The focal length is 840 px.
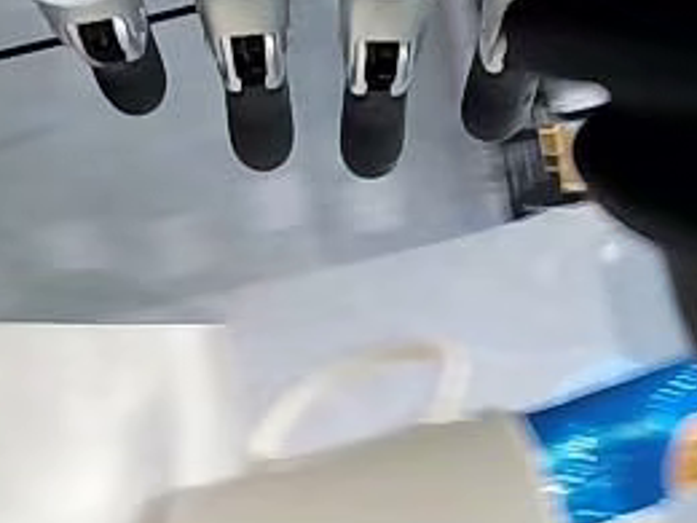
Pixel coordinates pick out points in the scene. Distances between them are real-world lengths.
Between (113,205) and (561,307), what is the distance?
0.300m

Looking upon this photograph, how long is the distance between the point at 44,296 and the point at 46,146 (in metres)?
0.096

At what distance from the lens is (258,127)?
0.175 metres

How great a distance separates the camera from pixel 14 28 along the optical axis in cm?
52.9

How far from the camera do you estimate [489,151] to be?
0.552 m

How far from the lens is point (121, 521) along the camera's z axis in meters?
0.243

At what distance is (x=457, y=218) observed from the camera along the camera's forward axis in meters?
0.551

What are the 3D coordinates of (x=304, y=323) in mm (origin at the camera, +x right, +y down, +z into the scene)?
(-29, 41, 543)

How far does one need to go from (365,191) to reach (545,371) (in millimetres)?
167

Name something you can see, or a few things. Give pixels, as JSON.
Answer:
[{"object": "paste", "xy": [625, 459]}]

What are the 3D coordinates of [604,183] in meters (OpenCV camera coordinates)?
(0.024, -0.007, 0.079)

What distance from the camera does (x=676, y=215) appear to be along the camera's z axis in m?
0.073

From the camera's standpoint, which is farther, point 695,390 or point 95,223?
point 95,223

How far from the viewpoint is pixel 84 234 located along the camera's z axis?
0.532 meters

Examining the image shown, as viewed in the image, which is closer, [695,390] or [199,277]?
[695,390]

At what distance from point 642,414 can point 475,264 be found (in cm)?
25.9

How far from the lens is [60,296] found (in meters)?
0.530
